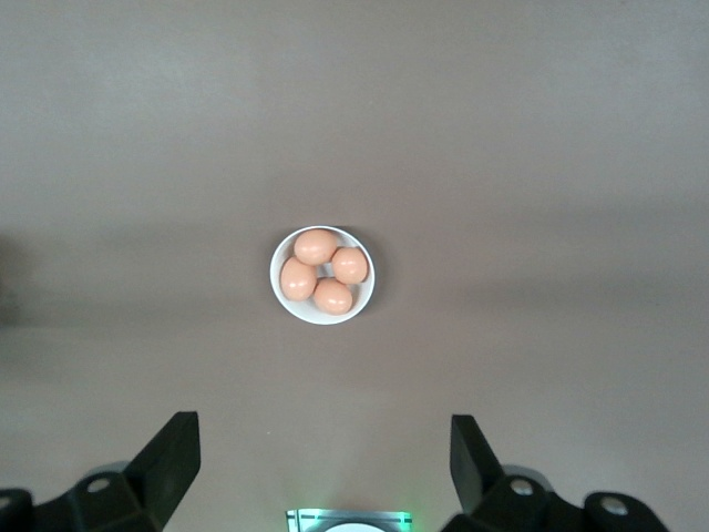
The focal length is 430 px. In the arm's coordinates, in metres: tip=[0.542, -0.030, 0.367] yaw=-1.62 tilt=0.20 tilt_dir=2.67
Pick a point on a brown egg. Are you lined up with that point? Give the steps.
Brown egg: pixel (334, 296)
Spot straight below the gripper: (369, 227)
Gap right in the picture ≈ -0.039 m
Gap up in the picture ≈ -0.070 m
Picture right, in the arm's axes = (cos(yaw), sin(yaw)) = (cos(-1.62), sin(-1.62)) = (-0.049, -0.999)
Picture up, in the arm's axes = (-sin(yaw), cos(yaw)) = (0.999, -0.049)
Move = gap right × picture right + gap up × picture up = -0.039 × (-0.049, -0.999) + (-0.070) × (0.999, -0.049) = (-0.068, 0.042) m
Goal = tip + move = (0.542, -0.030) + (-0.068, 0.042) = (0.474, 0.012) m
Distance to move = √((-0.068)² + 0.042²) = 0.080 m
Lined up (within 0.02 m)? 0.080 ≥ 0.02, so no
